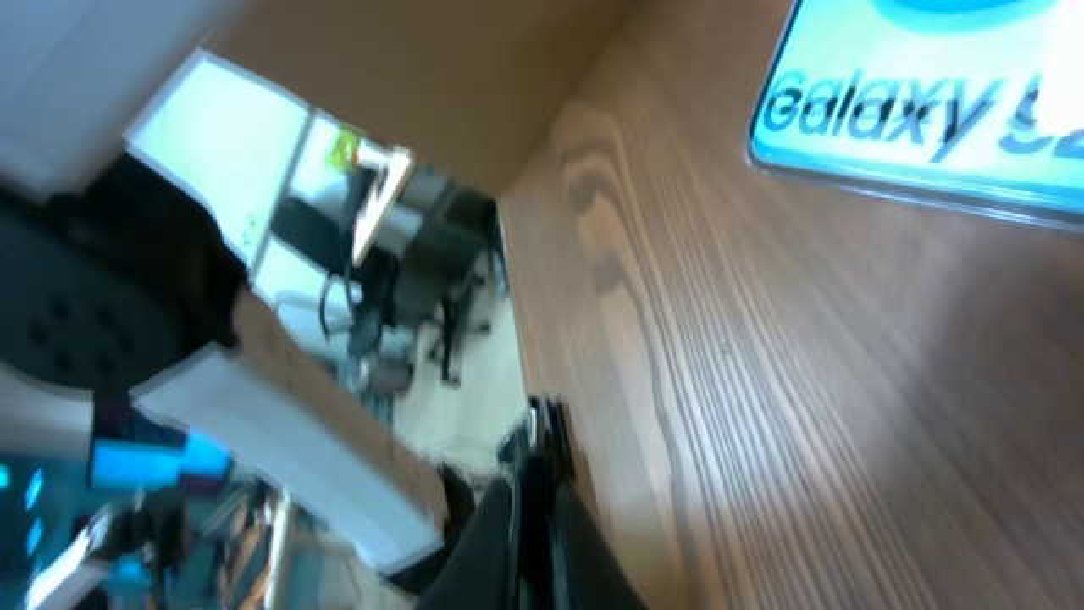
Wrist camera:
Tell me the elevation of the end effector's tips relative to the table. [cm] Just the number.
25.2

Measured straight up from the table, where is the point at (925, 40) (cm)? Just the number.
0.0

